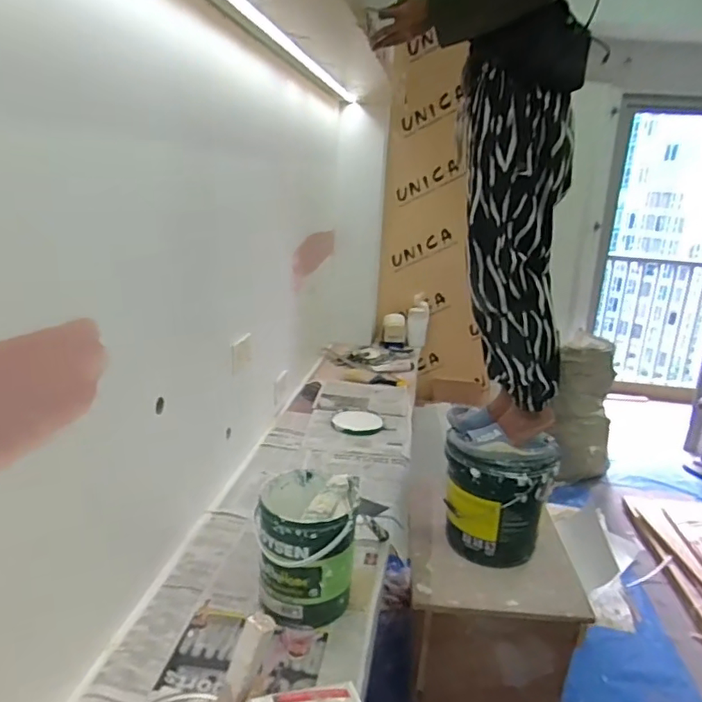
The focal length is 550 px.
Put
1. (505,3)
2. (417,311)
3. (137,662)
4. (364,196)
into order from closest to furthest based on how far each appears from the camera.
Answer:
(137,662), (505,3), (364,196), (417,311)

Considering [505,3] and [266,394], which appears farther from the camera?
[266,394]

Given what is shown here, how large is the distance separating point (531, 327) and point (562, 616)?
2.507 feet

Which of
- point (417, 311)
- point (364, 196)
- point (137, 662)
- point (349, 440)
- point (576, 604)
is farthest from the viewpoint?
point (417, 311)

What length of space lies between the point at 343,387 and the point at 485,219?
1.08 m

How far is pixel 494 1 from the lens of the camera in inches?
45.83

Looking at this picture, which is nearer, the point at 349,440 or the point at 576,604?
the point at 576,604

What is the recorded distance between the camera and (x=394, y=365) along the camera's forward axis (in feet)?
8.02

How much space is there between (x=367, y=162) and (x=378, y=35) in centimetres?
114.4

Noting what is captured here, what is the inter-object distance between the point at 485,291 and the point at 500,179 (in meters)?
0.26

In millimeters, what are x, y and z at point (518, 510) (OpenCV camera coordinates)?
(464, 440, 1517)

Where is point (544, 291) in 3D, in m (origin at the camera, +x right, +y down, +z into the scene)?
(0.482, -0.149, 1.365)

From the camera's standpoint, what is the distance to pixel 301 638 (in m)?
0.95

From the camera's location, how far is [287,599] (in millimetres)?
952

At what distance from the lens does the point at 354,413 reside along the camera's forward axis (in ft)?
6.23

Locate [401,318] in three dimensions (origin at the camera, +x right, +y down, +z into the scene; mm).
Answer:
(256, -164, 2781)

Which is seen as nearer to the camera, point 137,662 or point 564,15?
point 137,662

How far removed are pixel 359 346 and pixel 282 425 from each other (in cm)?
104.2

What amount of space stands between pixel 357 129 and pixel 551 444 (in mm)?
1508

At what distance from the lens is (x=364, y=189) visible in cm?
244.0

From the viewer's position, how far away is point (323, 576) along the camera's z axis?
94.6cm

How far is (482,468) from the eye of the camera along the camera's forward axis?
1481 millimetres

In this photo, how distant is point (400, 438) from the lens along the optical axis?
1.77 metres
